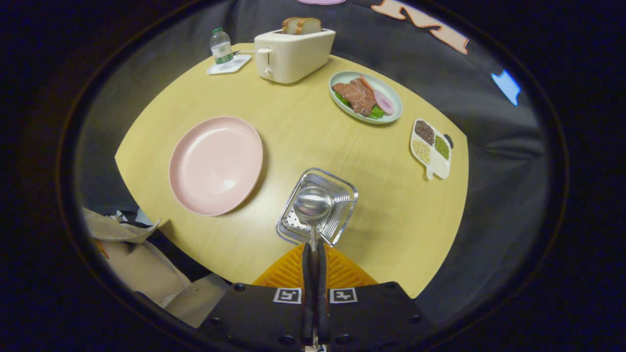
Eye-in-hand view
Prompt: How far is the point at [428, 223] from me, looking through this camera? Round it.
Response: 30 cm

Prompt: How far is the point at [246, 144] from me, looking through this camera? Round it.
Response: 28 cm

Prompt: How far is the point at [430, 242] from me, looking through this camera? Round it.
Response: 29 cm

Prompt: How far is the point at [332, 127] from me, looking through this camera? Round it.
Response: 32 cm

Prompt: How far is the point at [355, 227] from me, looking through this camera? Round it.
Response: 28 cm

